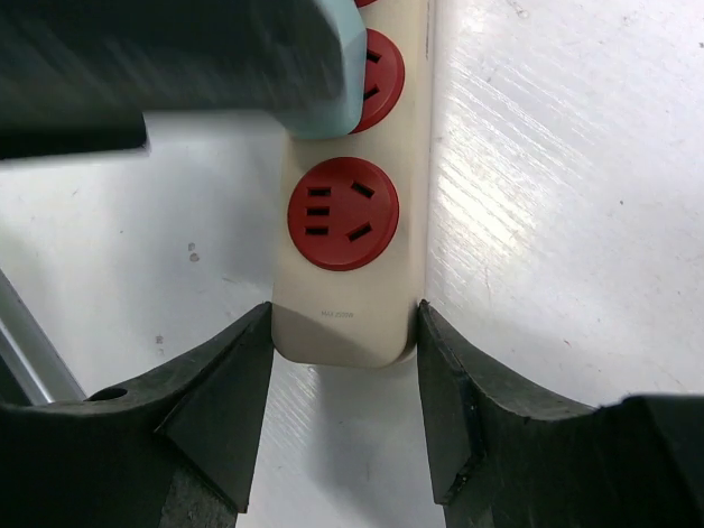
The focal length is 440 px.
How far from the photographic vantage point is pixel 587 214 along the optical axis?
0.144 m

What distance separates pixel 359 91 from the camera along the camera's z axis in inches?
5.19

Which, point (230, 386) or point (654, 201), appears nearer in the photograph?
point (230, 386)

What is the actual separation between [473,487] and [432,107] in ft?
0.429

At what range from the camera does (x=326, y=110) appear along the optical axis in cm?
12.2

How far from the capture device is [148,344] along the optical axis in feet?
0.637

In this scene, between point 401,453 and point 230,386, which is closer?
point 230,386

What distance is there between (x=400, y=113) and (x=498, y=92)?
1.83 inches

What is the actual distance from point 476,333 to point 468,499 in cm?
7.9

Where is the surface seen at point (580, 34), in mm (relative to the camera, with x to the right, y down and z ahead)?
(80, -81, 151)

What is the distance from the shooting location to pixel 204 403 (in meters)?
0.087

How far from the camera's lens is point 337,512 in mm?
159

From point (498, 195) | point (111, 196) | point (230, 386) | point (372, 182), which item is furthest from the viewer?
point (111, 196)

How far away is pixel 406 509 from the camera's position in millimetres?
152

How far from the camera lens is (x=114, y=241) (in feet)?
0.678

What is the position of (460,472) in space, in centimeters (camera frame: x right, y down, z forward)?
(2.0, 3.9, 8.2)

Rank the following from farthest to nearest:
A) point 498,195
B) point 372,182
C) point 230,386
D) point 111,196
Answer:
point 111,196 > point 498,195 > point 372,182 > point 230,386

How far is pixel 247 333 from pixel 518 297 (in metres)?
0.090

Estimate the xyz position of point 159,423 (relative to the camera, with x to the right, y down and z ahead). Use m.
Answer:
(-0.030, 0.025, 0.069)

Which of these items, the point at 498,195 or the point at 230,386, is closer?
the point at 230,386

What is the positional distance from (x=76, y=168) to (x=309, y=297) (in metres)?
0.159

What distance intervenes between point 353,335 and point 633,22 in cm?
14.2

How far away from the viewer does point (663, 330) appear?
0.439ft
